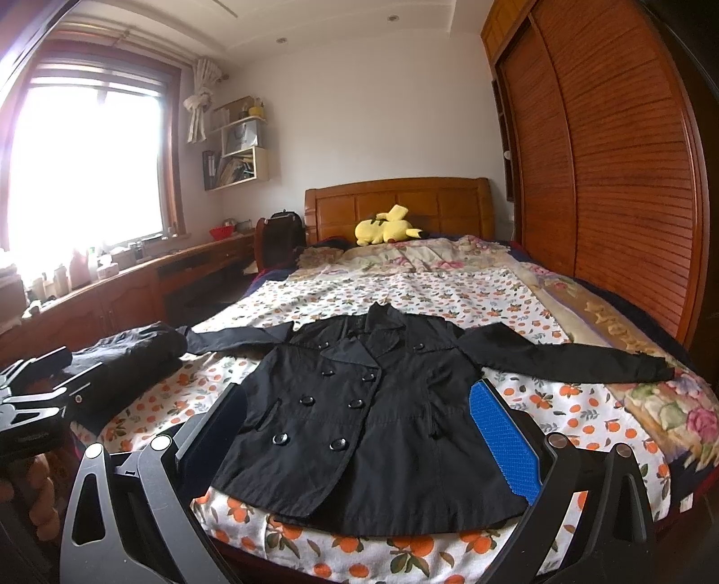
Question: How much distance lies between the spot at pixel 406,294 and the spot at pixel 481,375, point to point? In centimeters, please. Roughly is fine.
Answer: 55 centimeters

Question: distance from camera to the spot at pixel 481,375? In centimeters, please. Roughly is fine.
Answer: 49 centimeters

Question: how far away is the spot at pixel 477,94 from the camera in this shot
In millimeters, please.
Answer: 1623 millimeters

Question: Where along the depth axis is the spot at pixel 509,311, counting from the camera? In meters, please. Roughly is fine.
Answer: 0.74 meters

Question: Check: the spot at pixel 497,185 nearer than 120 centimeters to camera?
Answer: no

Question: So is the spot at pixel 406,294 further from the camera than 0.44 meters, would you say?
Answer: yes

